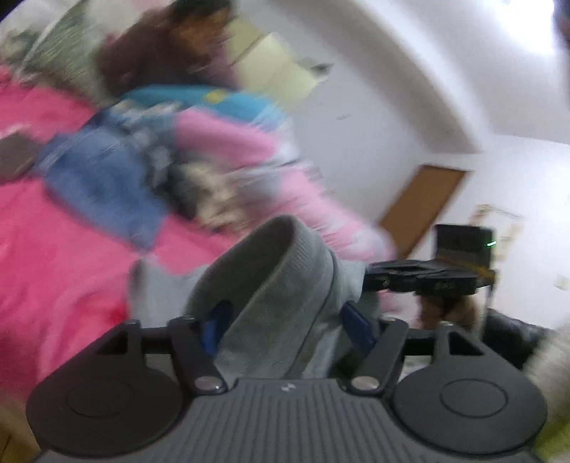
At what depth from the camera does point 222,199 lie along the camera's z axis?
1.775ft

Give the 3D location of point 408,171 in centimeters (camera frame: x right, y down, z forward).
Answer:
(149.3, -86.4, 293.6)

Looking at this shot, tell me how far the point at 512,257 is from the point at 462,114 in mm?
1583

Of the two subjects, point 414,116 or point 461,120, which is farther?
point 414,116

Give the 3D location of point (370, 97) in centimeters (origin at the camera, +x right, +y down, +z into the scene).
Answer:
(93.0, -160.4, 253.3)

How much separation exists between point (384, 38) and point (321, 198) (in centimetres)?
229.9

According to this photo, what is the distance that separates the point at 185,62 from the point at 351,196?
2527 mm

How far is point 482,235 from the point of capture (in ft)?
0.900

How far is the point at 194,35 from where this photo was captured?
0.610 meters

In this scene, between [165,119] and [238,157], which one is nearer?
[165,119]

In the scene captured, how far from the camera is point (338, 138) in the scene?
268.2 centimetres

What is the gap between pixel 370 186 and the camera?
293.2cm

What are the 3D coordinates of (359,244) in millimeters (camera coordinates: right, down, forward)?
(280, 8, 1004)

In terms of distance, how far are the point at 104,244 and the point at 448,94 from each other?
2912mm

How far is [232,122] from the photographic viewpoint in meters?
0.693

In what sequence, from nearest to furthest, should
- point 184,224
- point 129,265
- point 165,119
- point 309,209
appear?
1. point 129,265
2. point 184,224
3. point 165,119
4. point 309,209

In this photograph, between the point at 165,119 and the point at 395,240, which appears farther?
the point at 395,240

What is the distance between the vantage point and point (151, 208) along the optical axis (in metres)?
0.363

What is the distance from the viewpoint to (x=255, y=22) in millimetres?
2027

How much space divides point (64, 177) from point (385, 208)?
3205 millimetres

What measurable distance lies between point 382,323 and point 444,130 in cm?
356.7

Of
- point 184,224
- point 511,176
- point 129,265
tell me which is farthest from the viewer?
point 511,176

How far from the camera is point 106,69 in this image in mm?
555
